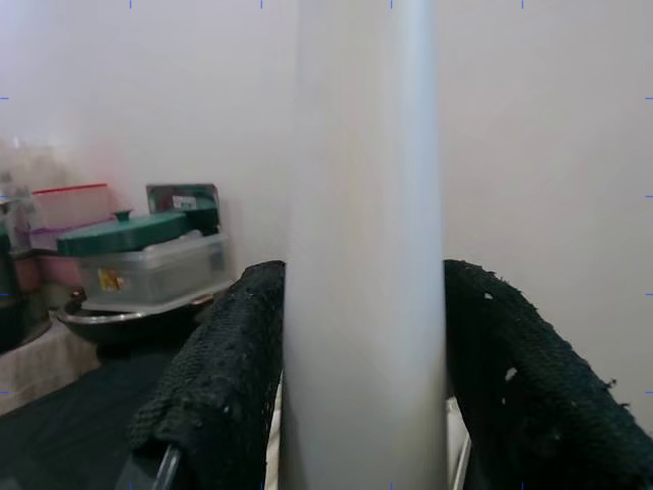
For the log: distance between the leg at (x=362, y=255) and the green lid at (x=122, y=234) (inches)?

33.6 in

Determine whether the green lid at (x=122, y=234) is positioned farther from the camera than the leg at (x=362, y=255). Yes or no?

yes

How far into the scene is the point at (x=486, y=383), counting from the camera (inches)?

2.8 in

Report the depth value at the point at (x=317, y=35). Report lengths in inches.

3.2 in

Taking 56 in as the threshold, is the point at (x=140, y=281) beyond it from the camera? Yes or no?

no

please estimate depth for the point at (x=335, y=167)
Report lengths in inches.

3.0 in

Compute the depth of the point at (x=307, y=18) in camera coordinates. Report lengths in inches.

3.3 in

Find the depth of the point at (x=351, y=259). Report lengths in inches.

2.9 in

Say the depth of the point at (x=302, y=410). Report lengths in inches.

3.0 in

